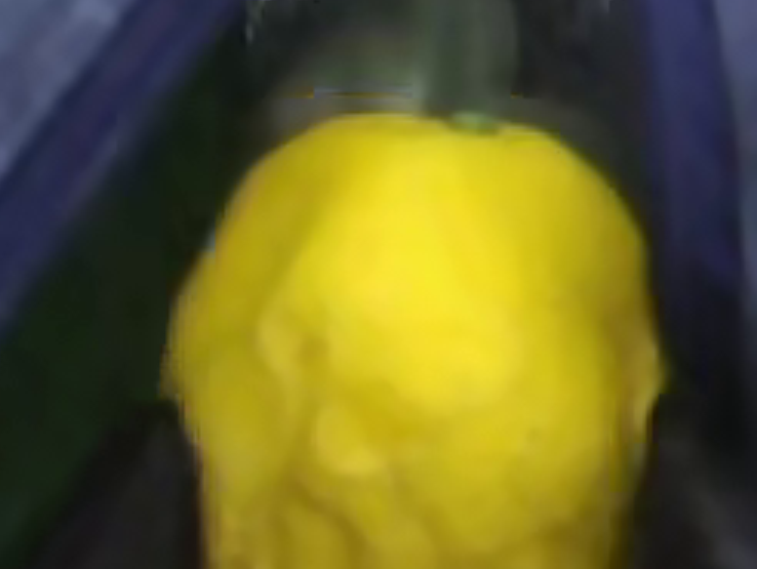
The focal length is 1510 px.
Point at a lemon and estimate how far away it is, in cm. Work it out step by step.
Pixel: (413, 524)
Opposite edges: (204, 530), (629, 530)
Apparent span = 629 - 204 = 425 px
True span: about 2.8 cm
Depth = focal length * true span / apparent span = 1510 * 2.8 / 425 = 9.9 cm
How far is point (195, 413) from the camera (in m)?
0.098
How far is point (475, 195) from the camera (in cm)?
9.7
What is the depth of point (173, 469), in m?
0.104
